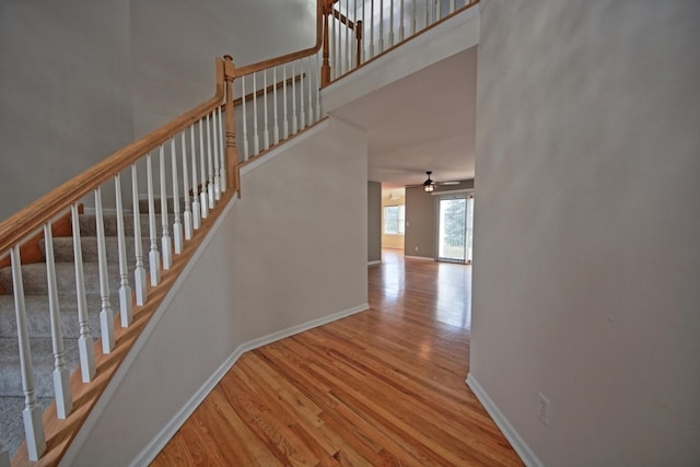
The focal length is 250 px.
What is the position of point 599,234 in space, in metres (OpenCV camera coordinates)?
(0.85, 0.00, 0.85)

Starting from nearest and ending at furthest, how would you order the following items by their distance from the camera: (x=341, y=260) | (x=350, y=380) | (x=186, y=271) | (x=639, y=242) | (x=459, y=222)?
(x=639, y=242) → (x=186, y=271) → (x=350, y=380) → (x=341, y=260) → (x=459, y=222)

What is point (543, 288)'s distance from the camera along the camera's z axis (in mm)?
1117

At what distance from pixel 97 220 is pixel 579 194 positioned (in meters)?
1.93

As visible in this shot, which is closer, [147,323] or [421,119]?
[147,323]

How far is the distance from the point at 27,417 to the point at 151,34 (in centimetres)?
343

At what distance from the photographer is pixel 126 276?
1177mm

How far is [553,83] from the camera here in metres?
1.05

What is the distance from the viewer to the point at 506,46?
4.47 ft

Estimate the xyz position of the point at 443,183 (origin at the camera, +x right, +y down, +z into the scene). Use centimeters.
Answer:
(270, -145, 723)

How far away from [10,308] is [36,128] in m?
1.62

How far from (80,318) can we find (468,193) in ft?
24.4

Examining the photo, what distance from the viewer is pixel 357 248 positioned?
3.14 m

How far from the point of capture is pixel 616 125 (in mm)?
794

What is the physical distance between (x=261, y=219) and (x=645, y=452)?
2398mm

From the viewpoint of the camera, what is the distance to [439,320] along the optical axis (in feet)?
9.68

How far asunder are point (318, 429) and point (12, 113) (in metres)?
3.22

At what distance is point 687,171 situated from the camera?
2.04 ft

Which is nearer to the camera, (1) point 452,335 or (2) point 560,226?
(2) point 560,226

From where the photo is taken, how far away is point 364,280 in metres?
3.29

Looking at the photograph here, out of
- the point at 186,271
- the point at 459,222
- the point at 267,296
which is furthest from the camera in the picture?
the point at 459,222

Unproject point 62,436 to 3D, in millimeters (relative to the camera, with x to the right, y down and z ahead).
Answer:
(-978, 693, 853)

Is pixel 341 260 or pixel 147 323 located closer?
pixel 147 323
